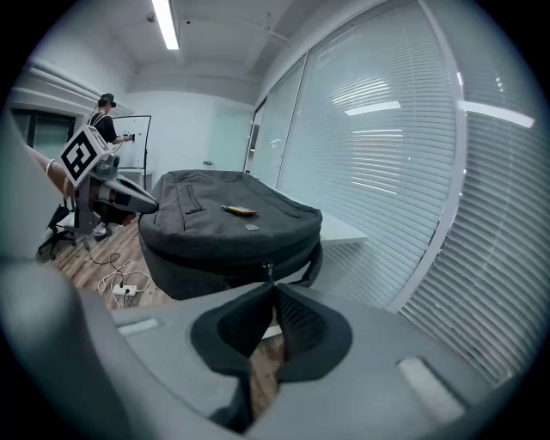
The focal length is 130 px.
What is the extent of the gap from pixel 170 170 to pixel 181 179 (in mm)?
2955

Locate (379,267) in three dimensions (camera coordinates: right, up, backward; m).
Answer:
(0.374, -0.177, -0.382)

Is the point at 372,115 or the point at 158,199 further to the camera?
the point at 372,115

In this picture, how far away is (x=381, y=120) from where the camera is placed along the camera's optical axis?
36.2 cm

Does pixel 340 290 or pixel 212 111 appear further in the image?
pixel 212 111

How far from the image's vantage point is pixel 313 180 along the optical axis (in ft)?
2.453

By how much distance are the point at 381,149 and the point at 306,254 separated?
535mm

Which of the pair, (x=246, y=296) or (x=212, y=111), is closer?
(x=246, y=296)

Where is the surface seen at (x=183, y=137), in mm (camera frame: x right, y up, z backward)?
(-1956, 1726, -2096)

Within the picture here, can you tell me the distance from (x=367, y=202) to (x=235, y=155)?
2.931 meters

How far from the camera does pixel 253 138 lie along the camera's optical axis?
2.626m

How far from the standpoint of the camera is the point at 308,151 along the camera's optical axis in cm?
79.2

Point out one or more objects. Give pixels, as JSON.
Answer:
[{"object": "person", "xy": [106, 129]}]

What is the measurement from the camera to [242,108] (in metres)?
2.325

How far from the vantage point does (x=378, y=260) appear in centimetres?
39.0

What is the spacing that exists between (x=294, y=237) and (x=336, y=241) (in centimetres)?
23.1

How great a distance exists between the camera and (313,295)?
0.262 feet

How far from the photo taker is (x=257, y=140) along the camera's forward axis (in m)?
1.920
